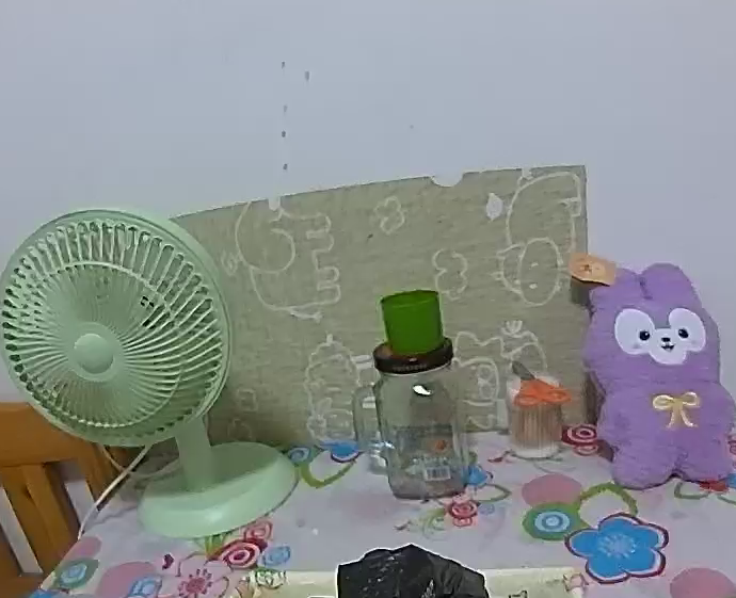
Depth to the spot at x=705, y=209, please. Answer: From where the picture was taken, the spot at x=705, y=209 is about 62.4 centimeters away.
how far the spot at x=228, y=552 from the spot at x=234, y=447 Answer: The distance from the spot at x=228, y=552 to the spot at x=234, y=447 is 18.0 centimeters.
Guess how far the spot at x=654, y=340 is from the lens. Answer: Measured from the camera, the spot at x=654, y=340 is 57.0 centimeters away.
